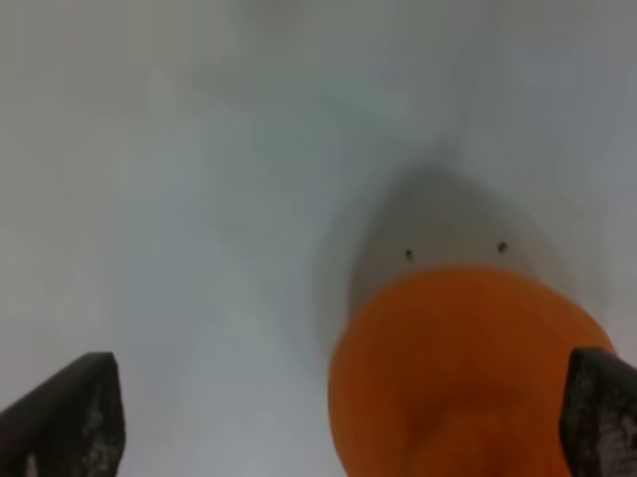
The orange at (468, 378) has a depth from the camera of 172 mm.
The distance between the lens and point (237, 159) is 214 mm.
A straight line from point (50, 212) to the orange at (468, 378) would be 157 mm long.
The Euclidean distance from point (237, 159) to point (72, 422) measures 135 mm.
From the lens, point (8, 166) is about 222 mm away.
